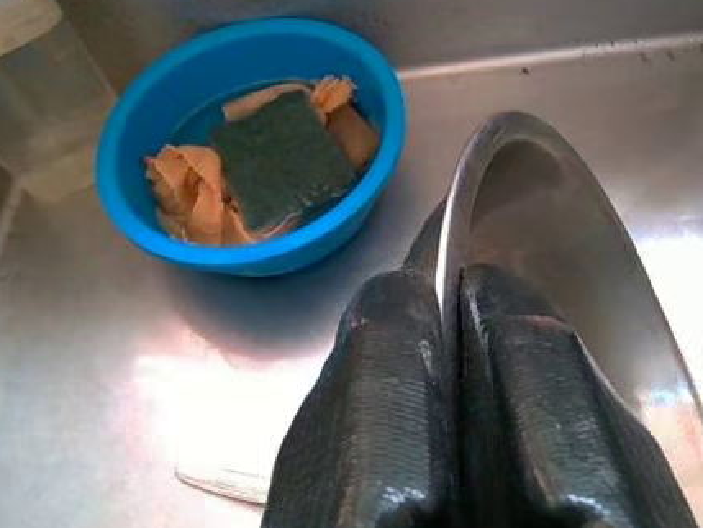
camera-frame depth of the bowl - 38 cm
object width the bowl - 16 cm
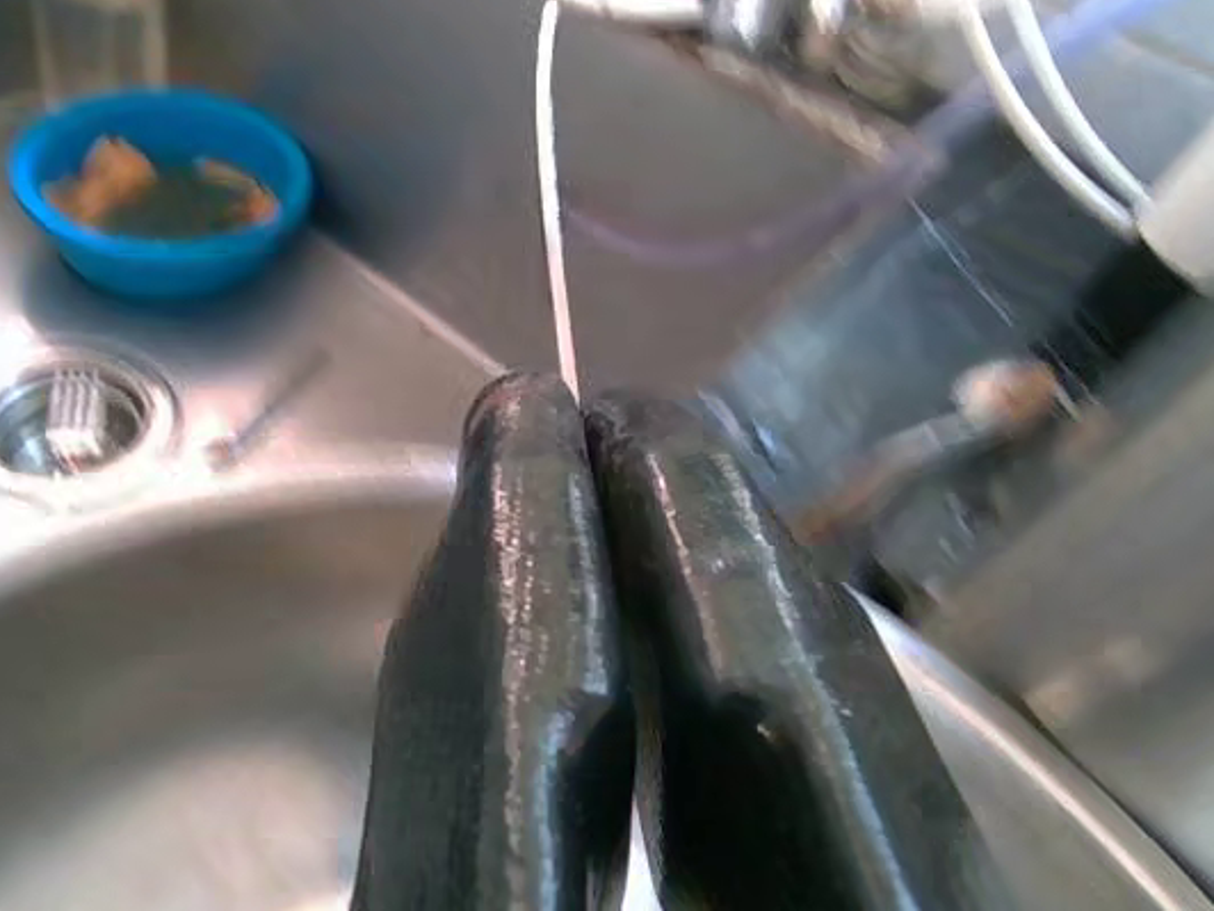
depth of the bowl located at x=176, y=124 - 59 cm
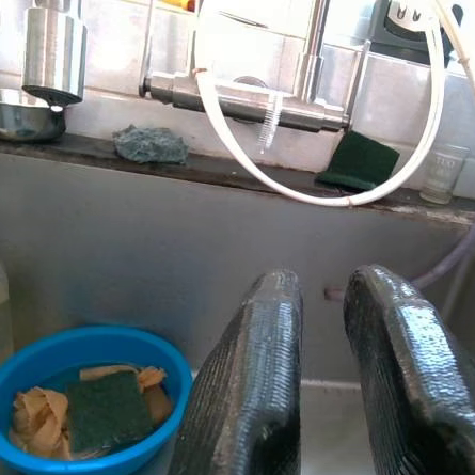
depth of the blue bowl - 42 cm
